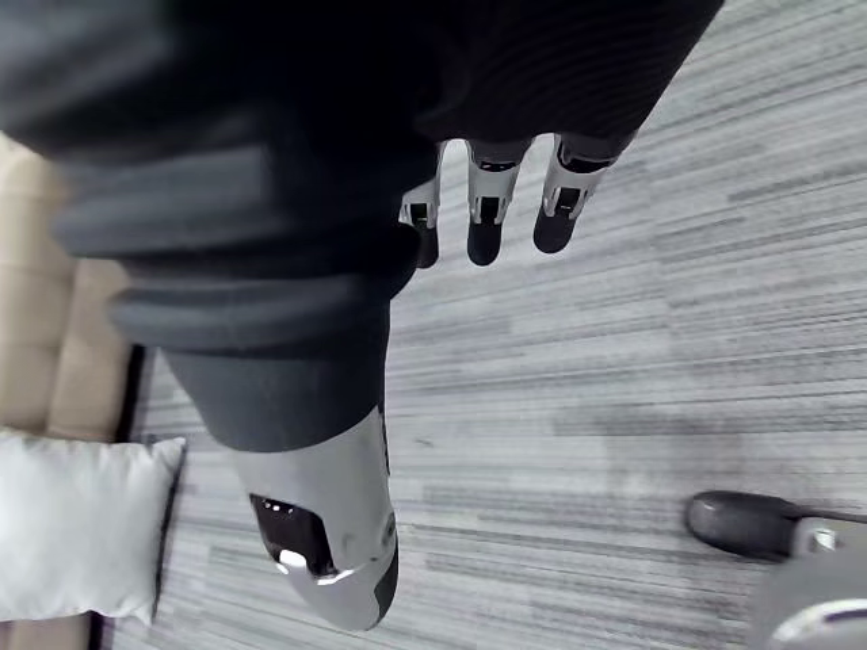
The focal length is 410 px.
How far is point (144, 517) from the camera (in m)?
0.949
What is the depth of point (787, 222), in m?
0.514
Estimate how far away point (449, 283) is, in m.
0.743
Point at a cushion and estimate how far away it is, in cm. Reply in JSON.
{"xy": [83, 504], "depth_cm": 88.9}
